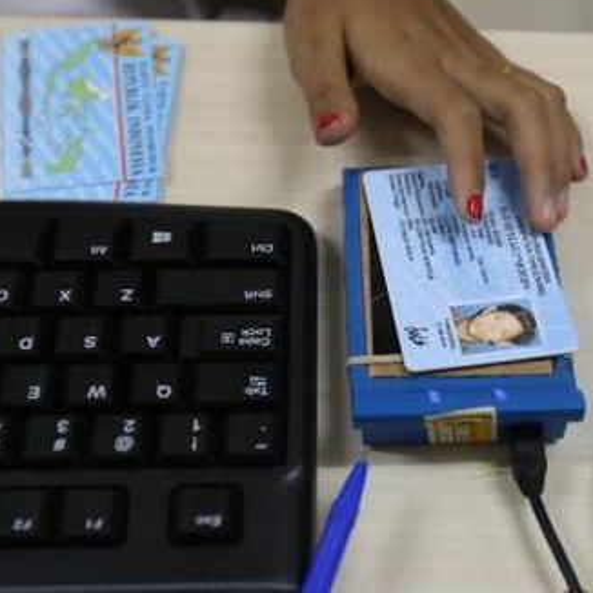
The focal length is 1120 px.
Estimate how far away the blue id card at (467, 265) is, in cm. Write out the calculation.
Edge pixels: (440, 165), (488, 365)
Physical span ≈ 8.1 cm
Apparent span = √((488 − 440)² + (365 − 165)²) = 206 px
Distance = focal length × physical span / apparent span = 1120 × 8.1 / 206 = 44.0 cm
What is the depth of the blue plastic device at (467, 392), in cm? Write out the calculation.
Edge pixels: (379, 167), (379, 448)
Physical span ≈ 10.1 cm
Apparent span = 448 − 167 = 281 px
Distance = focal length × physical span / apparent span = 1120 × 10.1 / 281 = 40.3 cm
